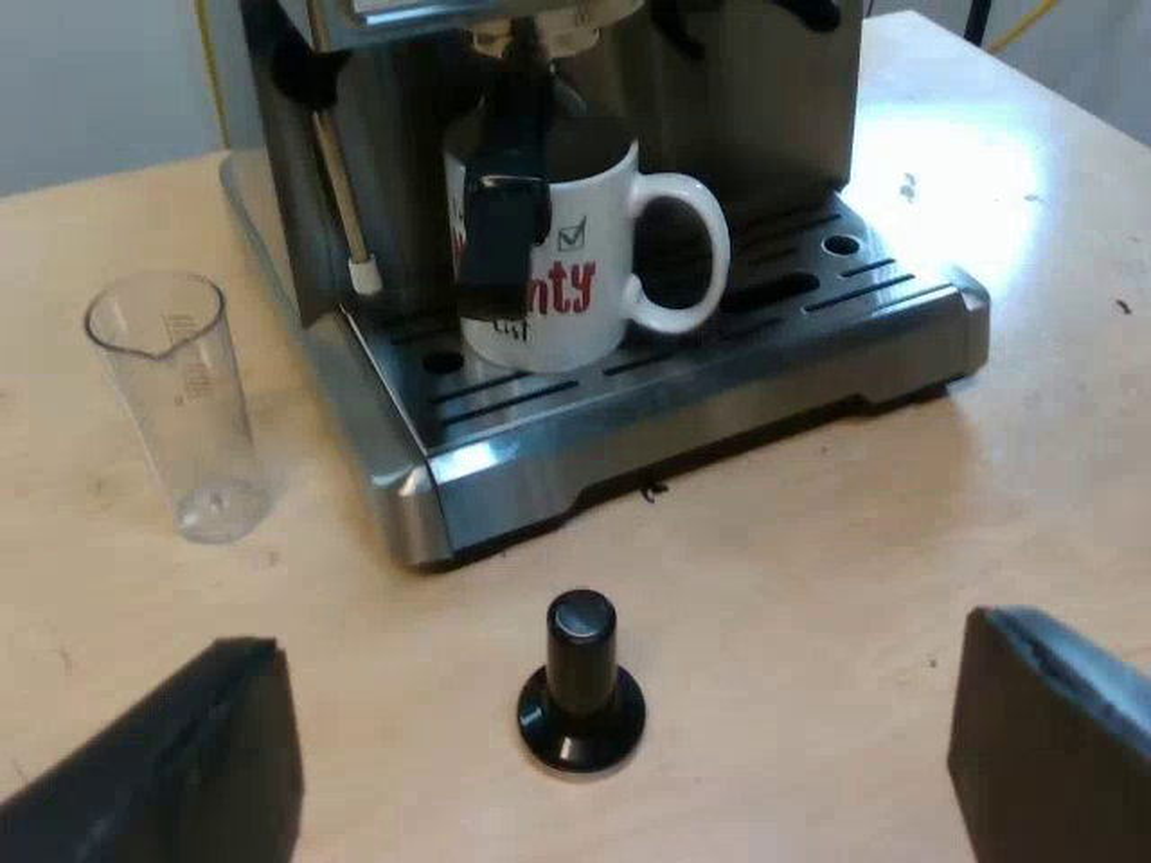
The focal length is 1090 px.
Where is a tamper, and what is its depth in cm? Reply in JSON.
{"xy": [581, 693], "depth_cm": 39.1}
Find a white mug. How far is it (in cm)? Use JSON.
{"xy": [572, 270], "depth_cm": 45.2}
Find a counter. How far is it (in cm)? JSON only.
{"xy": [864, 592], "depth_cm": 47.5}
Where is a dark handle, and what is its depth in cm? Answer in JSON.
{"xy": [504, 191], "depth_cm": 33.4}
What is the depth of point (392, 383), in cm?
48.2
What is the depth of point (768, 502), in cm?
51.3
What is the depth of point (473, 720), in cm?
42.5
